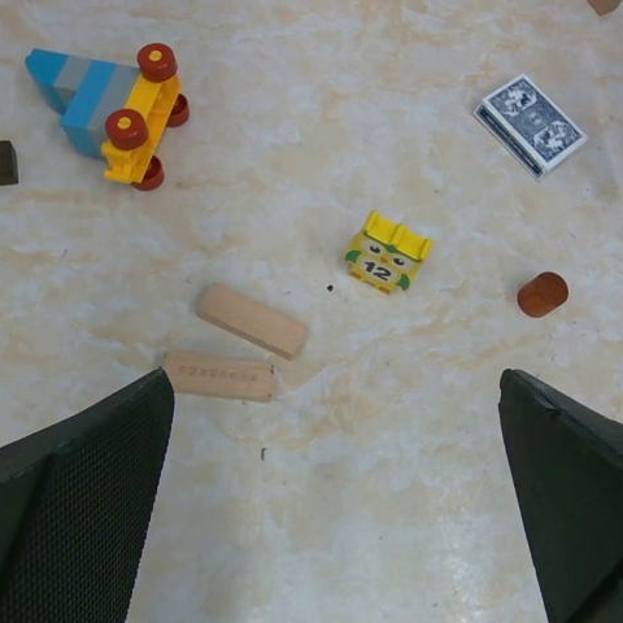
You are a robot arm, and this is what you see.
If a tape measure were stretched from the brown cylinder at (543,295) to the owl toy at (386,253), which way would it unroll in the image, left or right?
left
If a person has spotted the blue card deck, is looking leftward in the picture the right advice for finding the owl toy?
yes
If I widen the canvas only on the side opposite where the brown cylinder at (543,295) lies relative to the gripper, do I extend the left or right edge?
left
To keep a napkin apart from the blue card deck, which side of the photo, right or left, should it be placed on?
left
